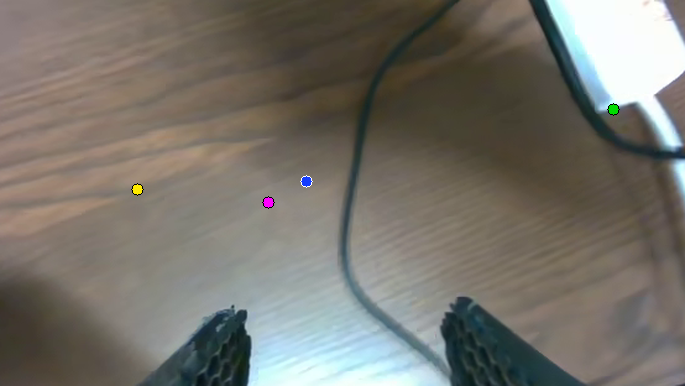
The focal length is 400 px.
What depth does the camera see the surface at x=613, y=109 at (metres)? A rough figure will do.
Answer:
0.27 m
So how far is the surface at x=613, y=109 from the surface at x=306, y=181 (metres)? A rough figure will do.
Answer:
0.21 m
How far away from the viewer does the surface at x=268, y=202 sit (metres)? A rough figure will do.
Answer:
0.25 m
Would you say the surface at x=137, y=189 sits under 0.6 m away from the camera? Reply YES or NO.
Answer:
YES
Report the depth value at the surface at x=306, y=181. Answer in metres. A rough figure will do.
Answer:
0.25 m
